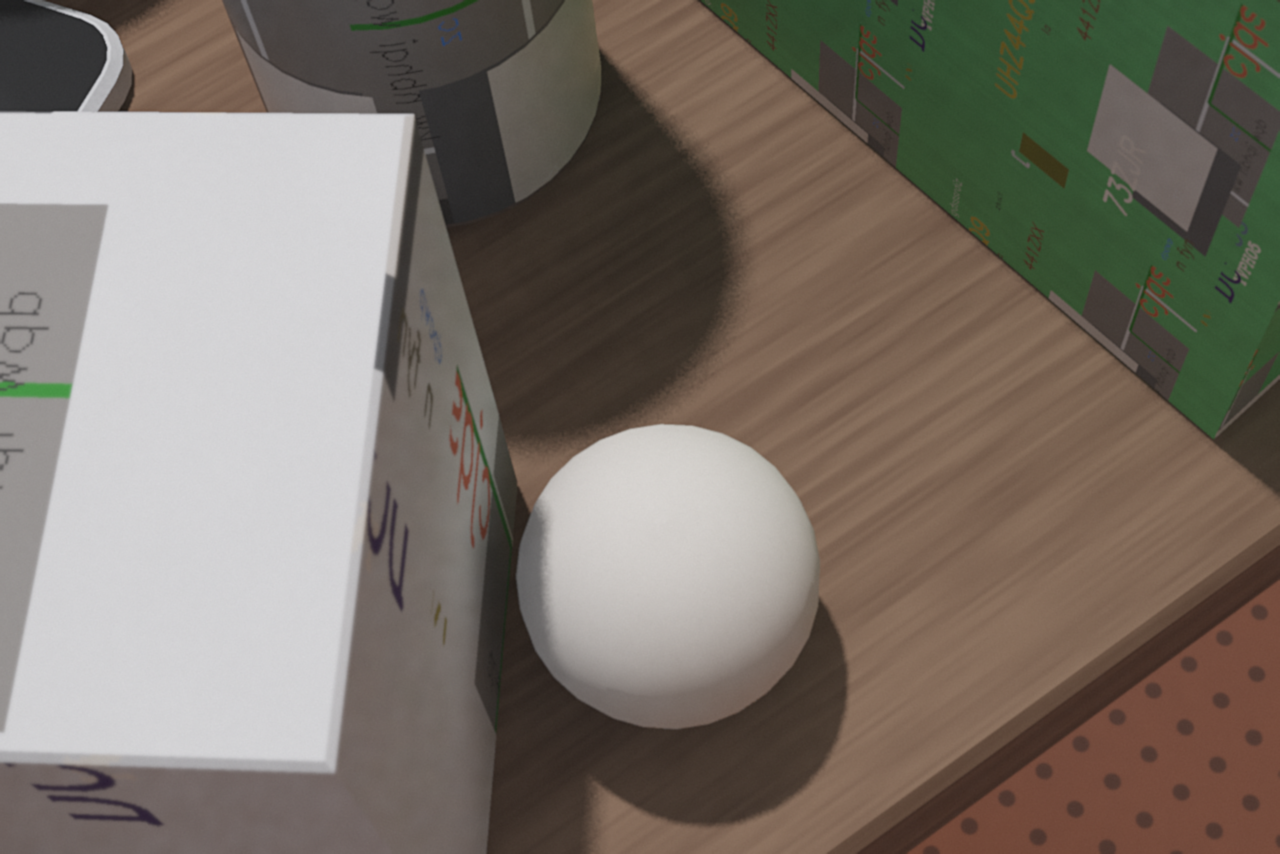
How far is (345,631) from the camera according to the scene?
177 millimetres

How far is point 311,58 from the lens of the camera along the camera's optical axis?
265 mm

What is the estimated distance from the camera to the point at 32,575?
18.1cm

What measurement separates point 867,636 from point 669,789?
3.5cm

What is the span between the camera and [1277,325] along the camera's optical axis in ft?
0.837

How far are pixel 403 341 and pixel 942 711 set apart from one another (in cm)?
10.6

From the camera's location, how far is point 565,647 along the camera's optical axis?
24.4 cm

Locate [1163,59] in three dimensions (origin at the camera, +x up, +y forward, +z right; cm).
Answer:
(4.4, 23.1, 6.2)

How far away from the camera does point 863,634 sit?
10.73 inches

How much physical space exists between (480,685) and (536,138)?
0.281 ft

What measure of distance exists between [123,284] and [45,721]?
4.5 centimetres

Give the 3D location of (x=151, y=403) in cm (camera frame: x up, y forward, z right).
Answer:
(0.2, 18.8, -4.7)

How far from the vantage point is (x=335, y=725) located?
173mm

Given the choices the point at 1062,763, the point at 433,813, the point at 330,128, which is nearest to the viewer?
the point at 330,128

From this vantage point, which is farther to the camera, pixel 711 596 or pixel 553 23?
pixel 553 23

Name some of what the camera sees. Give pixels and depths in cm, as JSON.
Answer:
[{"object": "ball", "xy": [668, 576], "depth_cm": 23.7}]

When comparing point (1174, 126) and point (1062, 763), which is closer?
point (1174, 126)

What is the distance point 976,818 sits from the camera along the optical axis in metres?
0.999
